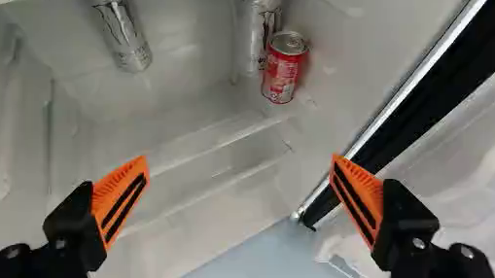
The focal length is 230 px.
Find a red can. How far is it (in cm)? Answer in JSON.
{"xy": [284, 66], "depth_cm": 31.5}
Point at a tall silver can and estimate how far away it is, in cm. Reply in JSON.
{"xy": [260, 24], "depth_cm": 33.0}
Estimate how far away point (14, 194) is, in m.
0.228
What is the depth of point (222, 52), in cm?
54.5
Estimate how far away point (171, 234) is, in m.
0.595
